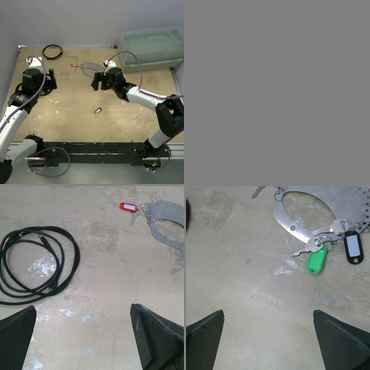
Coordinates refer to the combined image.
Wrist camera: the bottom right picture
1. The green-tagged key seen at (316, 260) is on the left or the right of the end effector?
right
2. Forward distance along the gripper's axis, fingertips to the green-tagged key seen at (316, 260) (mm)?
108mm
